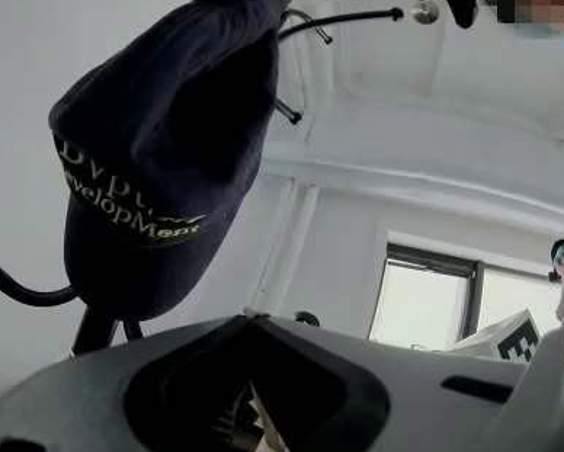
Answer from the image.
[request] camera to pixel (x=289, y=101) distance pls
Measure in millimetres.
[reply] Around 1894 millimetres.
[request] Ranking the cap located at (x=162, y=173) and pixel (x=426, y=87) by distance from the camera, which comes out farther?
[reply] Pixel (x=426, y=87) is the farther one.
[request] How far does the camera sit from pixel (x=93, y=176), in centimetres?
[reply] 7.5 centimetres, roughly.
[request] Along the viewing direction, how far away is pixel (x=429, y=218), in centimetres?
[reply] The depth is 170.8 centimetres.
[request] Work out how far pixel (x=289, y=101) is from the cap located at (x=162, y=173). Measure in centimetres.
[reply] Looks like 217.1 centimetres.
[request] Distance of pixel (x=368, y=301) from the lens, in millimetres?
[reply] The camera is 1543 millimetres from pixel (x=368, y=301).
